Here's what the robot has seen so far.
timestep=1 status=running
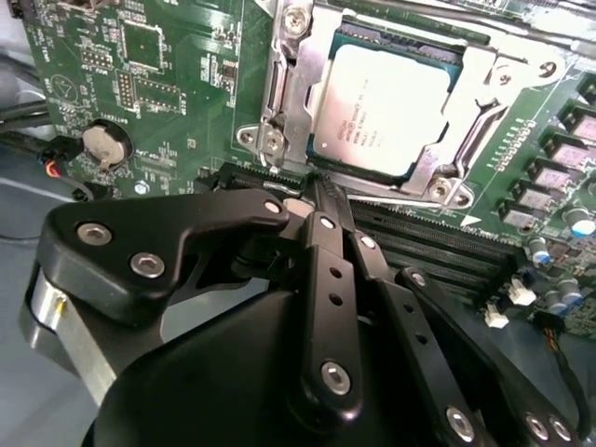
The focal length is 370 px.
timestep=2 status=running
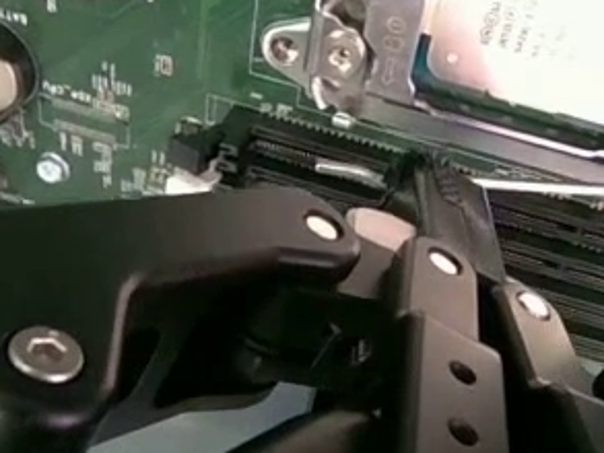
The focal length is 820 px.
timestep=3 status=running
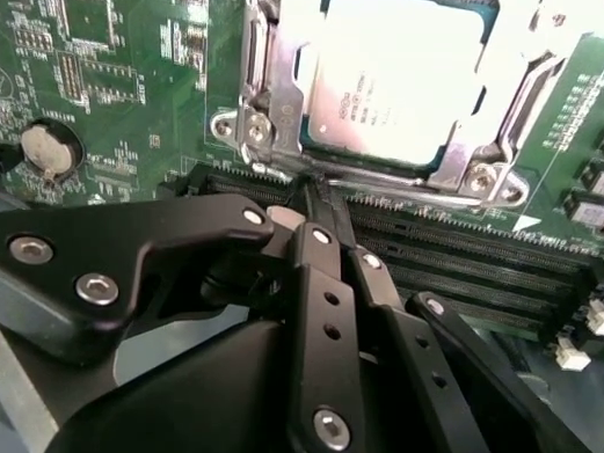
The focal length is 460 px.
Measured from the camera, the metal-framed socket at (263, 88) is 5.3 in away.
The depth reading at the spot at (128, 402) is 2.4 in.
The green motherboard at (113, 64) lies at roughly 5.8 in from the camera.
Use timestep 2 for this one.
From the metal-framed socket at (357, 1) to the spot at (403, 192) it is 1.4 in.
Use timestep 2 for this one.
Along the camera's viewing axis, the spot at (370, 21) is 5.9 in out.
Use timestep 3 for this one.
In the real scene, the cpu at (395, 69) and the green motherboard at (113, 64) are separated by 3.5 in, point to point.
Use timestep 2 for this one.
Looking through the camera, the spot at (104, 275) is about 3.5 in away.
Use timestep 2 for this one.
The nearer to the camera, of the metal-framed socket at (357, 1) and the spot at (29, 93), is the metal-framed socket at (357, 1).
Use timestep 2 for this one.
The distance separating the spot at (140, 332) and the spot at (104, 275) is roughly 0.3 in.
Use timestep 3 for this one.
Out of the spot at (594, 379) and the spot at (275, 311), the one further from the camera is the spot at (594, 379).
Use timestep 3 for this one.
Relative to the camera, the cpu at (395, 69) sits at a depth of 4.9 in.
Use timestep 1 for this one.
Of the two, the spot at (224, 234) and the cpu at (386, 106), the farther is the cpu at (386, 106).
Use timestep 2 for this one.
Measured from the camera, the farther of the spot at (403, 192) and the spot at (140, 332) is the spot at (403, 192).
